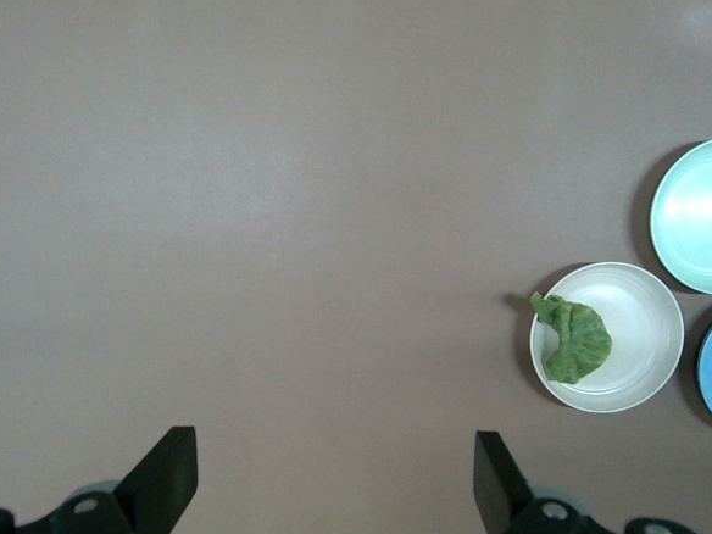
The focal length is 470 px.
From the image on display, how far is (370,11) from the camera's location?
594 mm

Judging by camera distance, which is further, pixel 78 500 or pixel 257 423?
pixel 257 423

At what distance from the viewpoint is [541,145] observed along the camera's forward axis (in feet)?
1.974

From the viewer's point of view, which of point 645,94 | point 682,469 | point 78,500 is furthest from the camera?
point 682,469

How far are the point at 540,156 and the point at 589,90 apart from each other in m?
0.102

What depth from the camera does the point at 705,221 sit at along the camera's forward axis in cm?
59.4

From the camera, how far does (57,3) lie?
0.604 metres

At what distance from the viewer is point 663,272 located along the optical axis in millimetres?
609

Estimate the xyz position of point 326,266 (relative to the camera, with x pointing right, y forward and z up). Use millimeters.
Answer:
(-39, 623, 0)

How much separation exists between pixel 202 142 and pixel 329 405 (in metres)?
0.385

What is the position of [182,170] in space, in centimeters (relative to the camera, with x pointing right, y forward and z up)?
(-22.5, 61.8, 12.5)

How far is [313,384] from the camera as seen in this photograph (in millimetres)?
637

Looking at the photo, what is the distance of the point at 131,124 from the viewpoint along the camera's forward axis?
0.614m

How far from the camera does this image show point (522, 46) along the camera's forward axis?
59.2cm

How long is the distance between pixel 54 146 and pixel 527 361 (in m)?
0.683

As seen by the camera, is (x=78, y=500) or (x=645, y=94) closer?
(x=78, y=500)

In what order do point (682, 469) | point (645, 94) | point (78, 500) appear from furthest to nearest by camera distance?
point (682, 469) > point (645, 94) > point (78, 500)

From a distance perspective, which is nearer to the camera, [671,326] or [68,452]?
[671,326]

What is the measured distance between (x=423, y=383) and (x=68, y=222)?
517mm

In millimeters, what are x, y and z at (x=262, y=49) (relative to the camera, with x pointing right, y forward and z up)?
(-118, 602, 275)

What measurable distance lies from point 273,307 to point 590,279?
1.363 ft

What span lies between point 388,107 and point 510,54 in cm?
16.7

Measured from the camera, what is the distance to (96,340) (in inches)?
25.21
